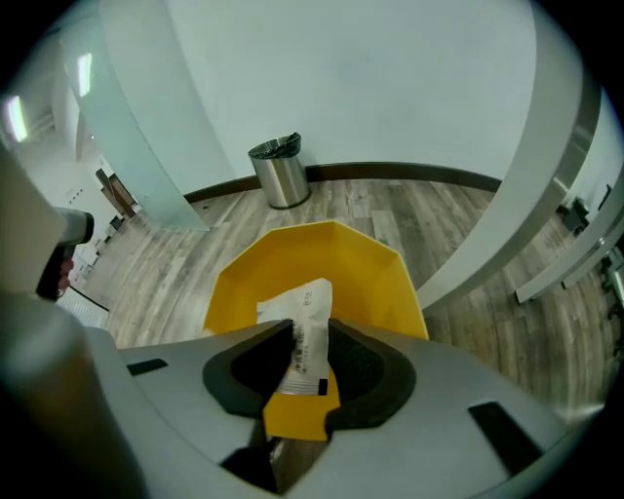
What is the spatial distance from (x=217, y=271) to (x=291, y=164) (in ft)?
1.799

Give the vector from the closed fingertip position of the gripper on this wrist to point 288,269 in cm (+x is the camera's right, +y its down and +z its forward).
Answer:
(-3.0, -1.5, 13.2)

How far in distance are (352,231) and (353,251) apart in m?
0.035

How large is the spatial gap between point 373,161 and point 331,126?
0.946ft

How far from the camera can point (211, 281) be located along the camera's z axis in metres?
0.528

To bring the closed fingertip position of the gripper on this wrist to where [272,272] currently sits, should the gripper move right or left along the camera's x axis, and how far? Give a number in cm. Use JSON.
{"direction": "left", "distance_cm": 5.3}

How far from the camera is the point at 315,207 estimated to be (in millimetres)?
690

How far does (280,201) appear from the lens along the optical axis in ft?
2.282

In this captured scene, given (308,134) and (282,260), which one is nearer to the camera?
(282,260)

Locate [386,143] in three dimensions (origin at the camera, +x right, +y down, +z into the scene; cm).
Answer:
(38.6, -52.4, 61.4)

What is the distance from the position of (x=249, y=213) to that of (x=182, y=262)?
1.471ft

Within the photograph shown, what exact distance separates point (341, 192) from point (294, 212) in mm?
267

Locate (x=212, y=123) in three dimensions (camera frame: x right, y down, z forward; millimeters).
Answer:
(-576, -718, 609)

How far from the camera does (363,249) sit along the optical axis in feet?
0.599

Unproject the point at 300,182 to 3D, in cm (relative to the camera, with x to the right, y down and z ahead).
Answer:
(-4.8, -30.3, 66.9)

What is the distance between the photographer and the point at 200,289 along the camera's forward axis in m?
0.510

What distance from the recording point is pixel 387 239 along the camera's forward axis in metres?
0.508

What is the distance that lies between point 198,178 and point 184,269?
75.3 cm

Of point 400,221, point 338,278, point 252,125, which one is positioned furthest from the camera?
point 252,125

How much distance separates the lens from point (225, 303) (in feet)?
0.563

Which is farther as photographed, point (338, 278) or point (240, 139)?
point (240, 139)

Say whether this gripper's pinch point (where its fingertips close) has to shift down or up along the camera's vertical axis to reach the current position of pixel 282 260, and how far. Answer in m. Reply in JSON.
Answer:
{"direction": "up", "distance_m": 0.030}

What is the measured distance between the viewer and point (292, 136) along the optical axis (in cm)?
59.7

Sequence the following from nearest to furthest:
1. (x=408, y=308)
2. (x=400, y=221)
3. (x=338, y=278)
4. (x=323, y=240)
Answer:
(x=408, y=308) < (x=323, y=240) < (x=338, y=278) < (x=400, y=221)

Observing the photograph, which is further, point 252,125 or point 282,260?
point 252,125

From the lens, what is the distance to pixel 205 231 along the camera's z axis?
0.756 m

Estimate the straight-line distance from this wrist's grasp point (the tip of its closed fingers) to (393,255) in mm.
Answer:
117
